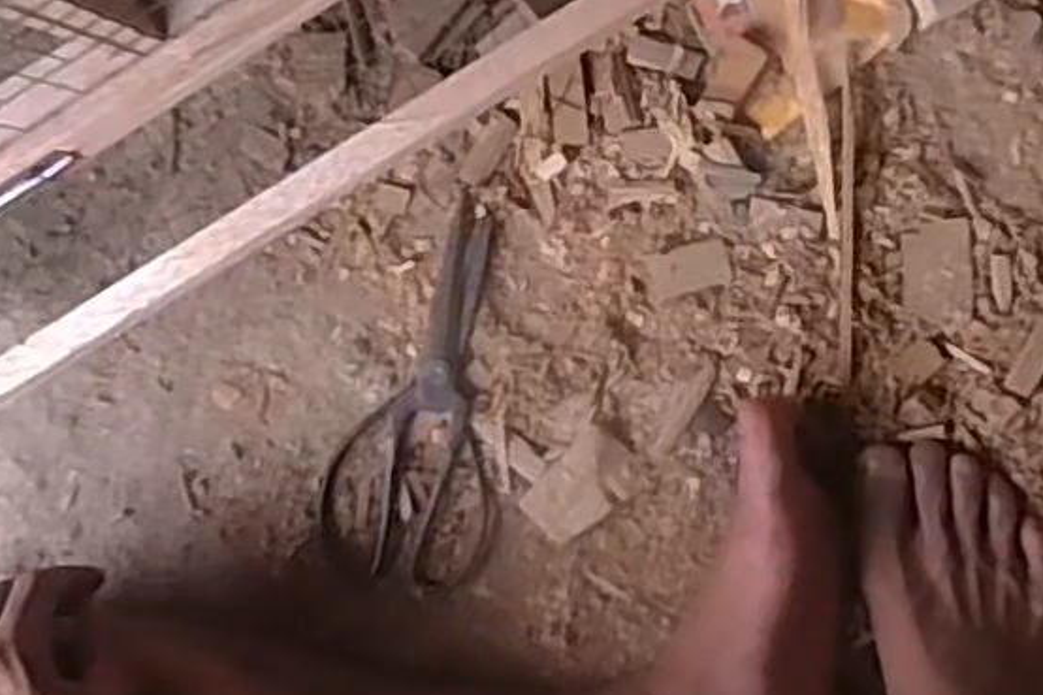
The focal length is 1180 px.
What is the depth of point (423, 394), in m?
0.606
